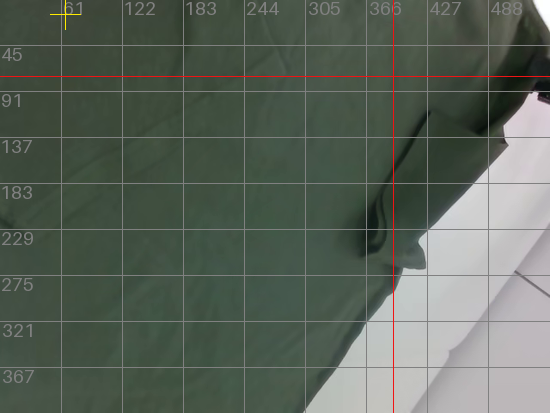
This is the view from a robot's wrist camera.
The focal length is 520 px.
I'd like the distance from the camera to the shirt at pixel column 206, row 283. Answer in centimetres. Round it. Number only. 41
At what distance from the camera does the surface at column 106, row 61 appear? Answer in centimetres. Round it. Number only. 27
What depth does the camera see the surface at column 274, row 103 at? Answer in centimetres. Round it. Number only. 35
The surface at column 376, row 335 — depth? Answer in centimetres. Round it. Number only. 64
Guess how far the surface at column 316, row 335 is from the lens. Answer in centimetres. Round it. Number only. 55
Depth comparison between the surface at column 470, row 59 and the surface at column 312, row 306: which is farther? surface at column 312, row 306
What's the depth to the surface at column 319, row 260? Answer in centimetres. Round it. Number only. 48
